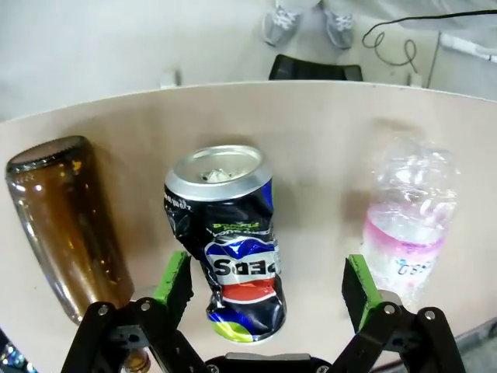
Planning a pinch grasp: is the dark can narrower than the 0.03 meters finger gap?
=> no
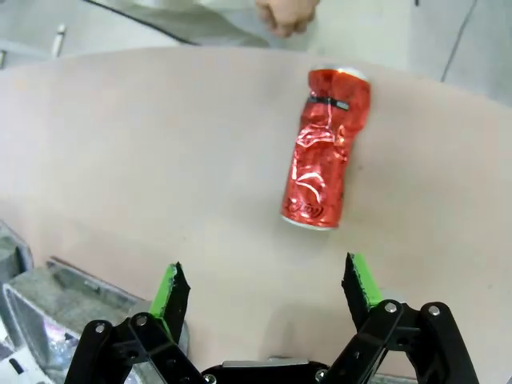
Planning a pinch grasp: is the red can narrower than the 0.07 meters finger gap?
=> yes
